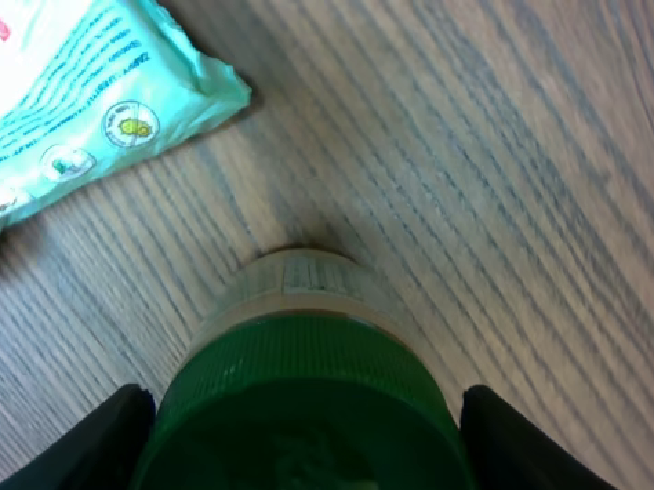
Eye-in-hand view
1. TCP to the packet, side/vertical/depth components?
Approximately 0.071 m to the left, 0.060 m up and 0.048 m forward.
